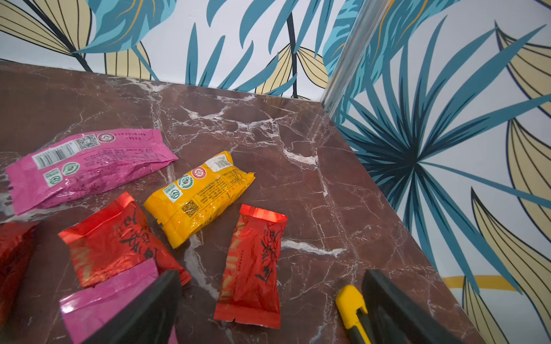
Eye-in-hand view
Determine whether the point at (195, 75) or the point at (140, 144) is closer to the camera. the point at (140, 144)
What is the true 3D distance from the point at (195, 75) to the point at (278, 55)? 191 mm
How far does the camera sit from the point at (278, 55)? 439 mm
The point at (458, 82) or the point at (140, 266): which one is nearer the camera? the point at (140, 266)
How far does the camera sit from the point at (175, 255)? 192 mm
